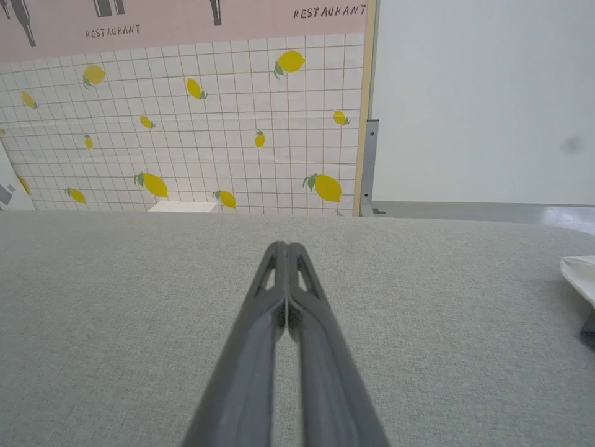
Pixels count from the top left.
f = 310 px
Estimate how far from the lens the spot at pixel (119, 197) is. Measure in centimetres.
That's 107.0 centimetres.
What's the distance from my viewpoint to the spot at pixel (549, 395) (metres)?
It's 0.213 metres away.
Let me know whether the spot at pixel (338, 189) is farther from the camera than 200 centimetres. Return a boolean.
False
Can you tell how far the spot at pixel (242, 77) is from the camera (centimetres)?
82.8 centimetres, roughly.
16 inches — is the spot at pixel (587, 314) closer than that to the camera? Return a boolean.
True
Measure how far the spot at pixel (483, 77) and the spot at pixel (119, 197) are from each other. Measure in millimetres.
My estimate is 1231 millimetres.
